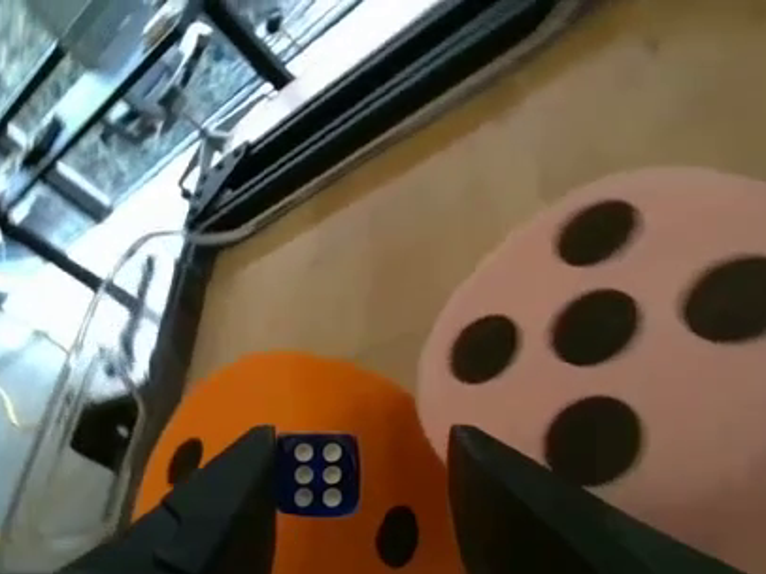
Input: lateral/vertical alignment correction for the blue die @ (x=314, y=501)
Answer in cm. Reply in plain English.
Output: The planar move that aligns the end effector with the blue die @ (x=314, y=501) is 0.8 cm to the left and 0.4 cm down.
Input: Hey, is the pink die @ (x=672, y=378) within 3.3 cm of your fingertips right now? Return a boolean.
Output: False
